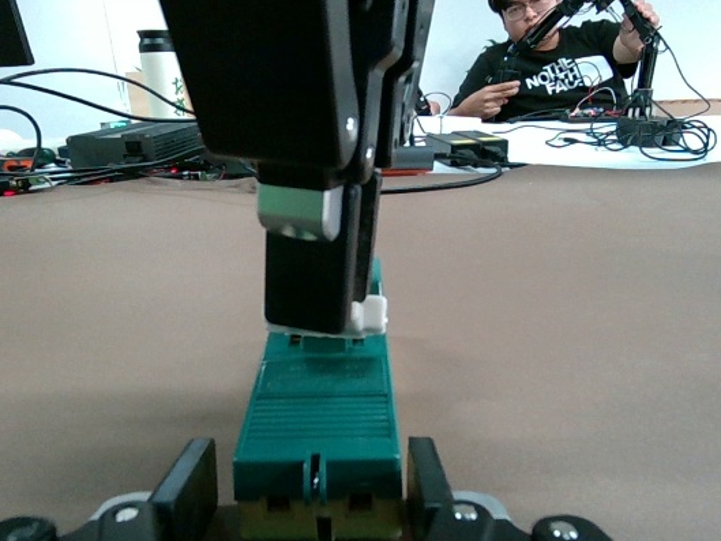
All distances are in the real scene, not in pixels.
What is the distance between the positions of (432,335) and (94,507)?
6.11 inches

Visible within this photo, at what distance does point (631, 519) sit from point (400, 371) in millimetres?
102

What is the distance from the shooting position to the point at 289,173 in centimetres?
13.1

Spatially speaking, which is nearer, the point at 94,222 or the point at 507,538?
the point at 507,538

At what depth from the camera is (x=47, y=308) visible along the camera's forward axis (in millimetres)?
298

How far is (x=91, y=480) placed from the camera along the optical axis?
0.166m

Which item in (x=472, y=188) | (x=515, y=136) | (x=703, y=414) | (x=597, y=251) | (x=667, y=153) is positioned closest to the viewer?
(x=703, y=414)

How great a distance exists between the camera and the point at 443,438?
0.180m

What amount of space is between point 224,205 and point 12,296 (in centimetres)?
23.4

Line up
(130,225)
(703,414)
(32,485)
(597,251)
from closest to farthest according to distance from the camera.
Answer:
(32,485) → (703,414) → (597,251) → (130,225)

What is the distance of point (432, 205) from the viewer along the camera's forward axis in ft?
1.625

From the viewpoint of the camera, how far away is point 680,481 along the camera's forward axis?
158mm

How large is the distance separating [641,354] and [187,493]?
0.634ft

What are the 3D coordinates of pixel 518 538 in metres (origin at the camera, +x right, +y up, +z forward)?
(0.034, -0.057, 0.111)

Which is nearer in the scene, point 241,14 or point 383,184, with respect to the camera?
point 241,14

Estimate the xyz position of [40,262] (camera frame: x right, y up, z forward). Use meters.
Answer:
(-0.233, 0.006, 0.378)

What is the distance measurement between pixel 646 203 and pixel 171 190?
48.5 cm

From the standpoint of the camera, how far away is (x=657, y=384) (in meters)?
0.206

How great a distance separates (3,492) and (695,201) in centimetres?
53.5

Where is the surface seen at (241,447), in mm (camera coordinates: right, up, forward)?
(-31, -46, 136)

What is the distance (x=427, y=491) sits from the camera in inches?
4.86

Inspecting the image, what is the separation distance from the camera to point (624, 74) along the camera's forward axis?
1.567 meters

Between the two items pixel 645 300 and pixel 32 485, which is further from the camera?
pixel 645 300
